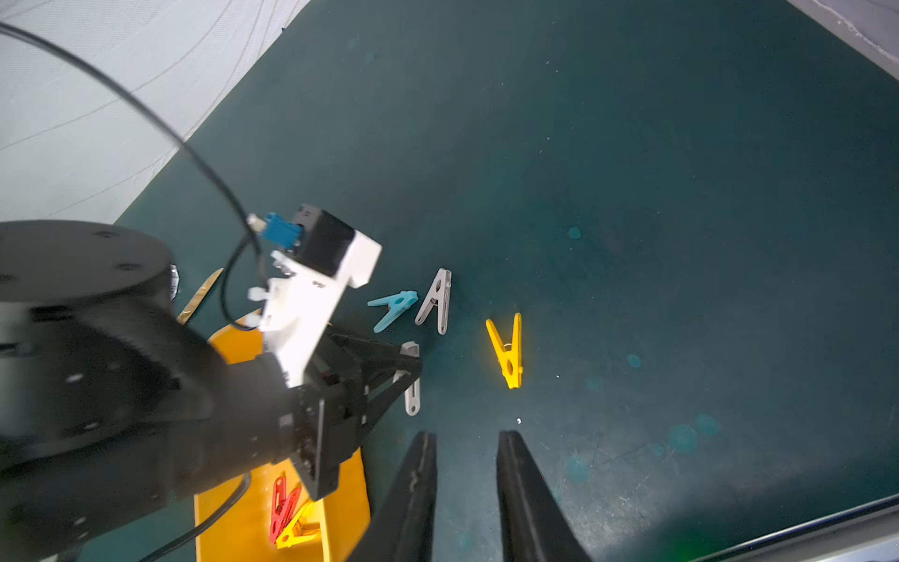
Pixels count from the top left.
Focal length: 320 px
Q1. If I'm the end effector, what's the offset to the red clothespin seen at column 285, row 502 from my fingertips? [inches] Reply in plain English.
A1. Reaching the red clothespin seen at column 285, row 502 means the fingers travel 7 inches to the left, 10 inches down and 5 inches forward.

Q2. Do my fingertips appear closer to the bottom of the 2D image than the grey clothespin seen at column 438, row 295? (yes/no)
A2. Yes.

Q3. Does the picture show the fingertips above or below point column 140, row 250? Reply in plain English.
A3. The fingertips appear below point column 140, row 250 in the picture.

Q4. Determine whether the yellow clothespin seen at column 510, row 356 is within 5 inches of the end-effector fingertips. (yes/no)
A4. no

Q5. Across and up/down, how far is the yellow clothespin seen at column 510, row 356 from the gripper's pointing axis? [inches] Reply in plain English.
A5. The sideways and vertical offset from the gripper's axis to the yellow clothespin seen at column 510, row 356 is 2 inches to the right and 3 inches down.

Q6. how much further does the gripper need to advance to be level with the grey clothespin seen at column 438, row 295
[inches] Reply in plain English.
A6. The forward distance from the fingertips along the gripper's axis to the grey clothespin seen at column 438, row 295 is 8 inches.

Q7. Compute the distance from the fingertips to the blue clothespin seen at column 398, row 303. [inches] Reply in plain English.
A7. The blue clothespin seen at column 398, row 303 lies roughly 9 inches from the fingertips.

